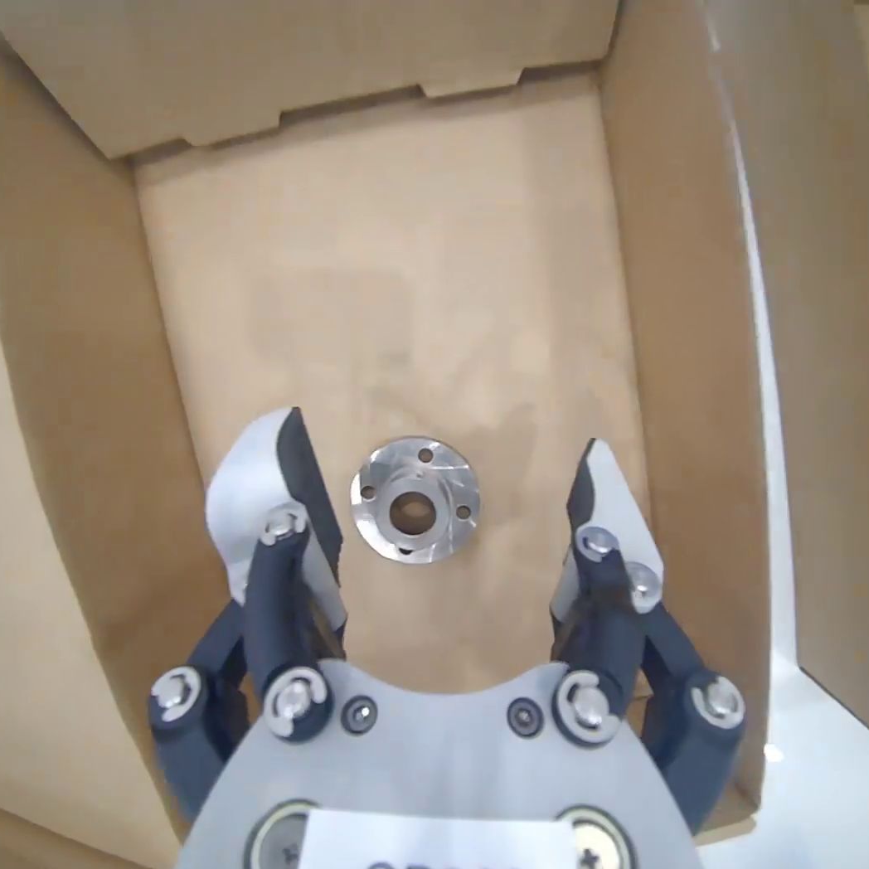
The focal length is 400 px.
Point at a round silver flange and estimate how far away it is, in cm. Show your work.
Location: (414, 513)
Edge pixels: (351, 500), (479, 500)
Size in the image = 479 - 351 = 128 px
Physical size ~ 5.6 cm
Depth = focal length * physical size / size in the image = 400 * 5.6 / 128 = 17.5 cm
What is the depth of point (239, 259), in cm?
16.5
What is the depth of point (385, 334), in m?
0.167
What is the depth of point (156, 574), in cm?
14.6
